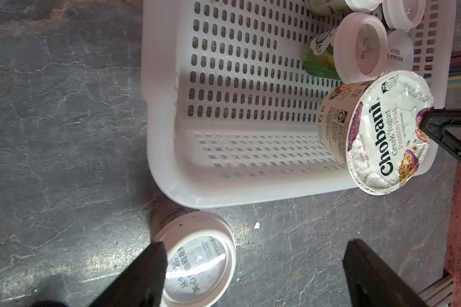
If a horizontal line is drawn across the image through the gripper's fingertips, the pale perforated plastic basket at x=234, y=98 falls above it.
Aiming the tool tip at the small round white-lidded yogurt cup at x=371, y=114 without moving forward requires 87 millimeters to the right and 11 millimeters up.
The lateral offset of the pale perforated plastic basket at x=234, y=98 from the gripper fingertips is 24 millimeters to the left.
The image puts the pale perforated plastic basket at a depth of 265 millimeters.
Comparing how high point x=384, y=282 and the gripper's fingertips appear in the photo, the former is lower.
